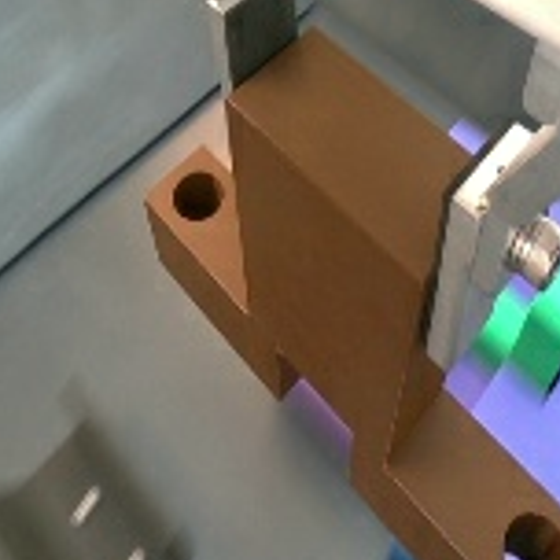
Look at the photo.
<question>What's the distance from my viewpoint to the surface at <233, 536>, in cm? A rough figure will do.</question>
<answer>Maybe 40 centimeters.</answer>
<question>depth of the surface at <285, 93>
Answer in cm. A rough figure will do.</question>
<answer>I'd say 15 centimeters.</answer>
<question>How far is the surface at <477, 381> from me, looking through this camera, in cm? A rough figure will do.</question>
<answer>41 centimeters.</answer>
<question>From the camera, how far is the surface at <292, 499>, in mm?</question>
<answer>I'd estimate 411 millimeters.</answer>
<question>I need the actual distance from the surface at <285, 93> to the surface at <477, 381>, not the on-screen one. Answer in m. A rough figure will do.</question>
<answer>My estimate is 0.31 meters.</answer>
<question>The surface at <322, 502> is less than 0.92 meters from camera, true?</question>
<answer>yes</answer>
